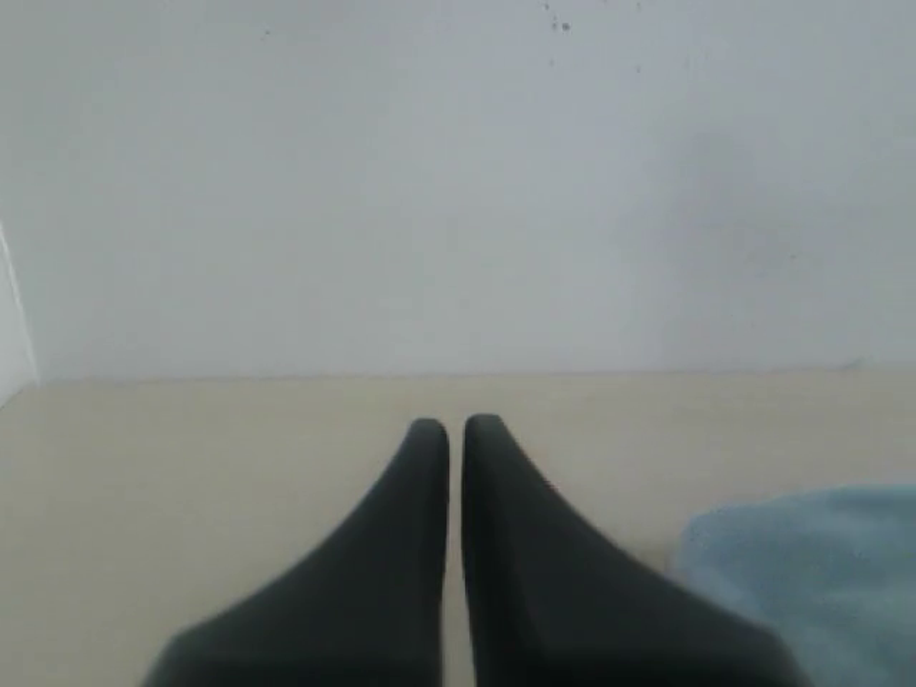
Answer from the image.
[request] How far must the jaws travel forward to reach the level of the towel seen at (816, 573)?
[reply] around 0.220 m
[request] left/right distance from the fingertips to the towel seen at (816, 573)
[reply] 0.200 m right
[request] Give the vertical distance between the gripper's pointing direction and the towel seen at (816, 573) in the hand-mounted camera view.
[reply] 0.204 m down
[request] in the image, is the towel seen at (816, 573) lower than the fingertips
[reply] yes
